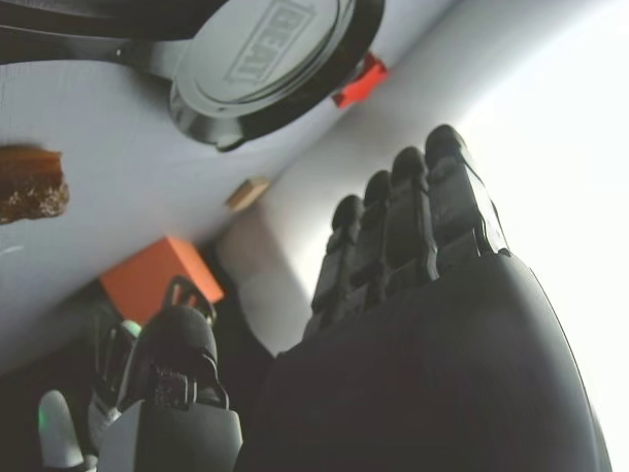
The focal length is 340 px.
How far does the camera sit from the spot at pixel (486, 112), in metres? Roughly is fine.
about 0.37 metres
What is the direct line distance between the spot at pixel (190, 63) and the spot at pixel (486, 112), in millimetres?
about 309 millimetres
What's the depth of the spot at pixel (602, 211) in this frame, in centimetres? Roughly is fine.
about 35 centimetres
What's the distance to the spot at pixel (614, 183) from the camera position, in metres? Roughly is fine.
about 0.34 metres
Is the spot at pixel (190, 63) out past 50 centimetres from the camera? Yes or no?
no
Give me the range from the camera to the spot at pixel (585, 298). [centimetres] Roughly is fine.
about 39 centimetres
